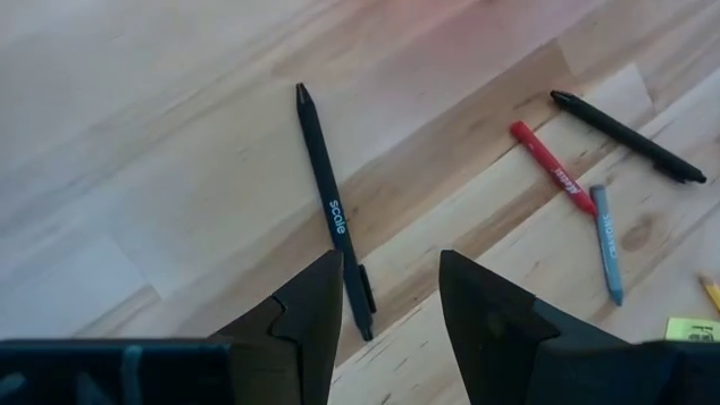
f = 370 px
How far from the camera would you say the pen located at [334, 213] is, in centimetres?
19.9 centimetres
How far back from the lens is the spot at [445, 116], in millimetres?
214 millimetres
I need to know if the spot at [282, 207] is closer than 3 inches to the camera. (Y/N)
N
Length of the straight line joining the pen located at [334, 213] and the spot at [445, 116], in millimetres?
86 millimetres
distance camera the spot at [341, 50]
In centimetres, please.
19.7 centimetres
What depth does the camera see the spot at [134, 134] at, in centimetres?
17.5 centimetres
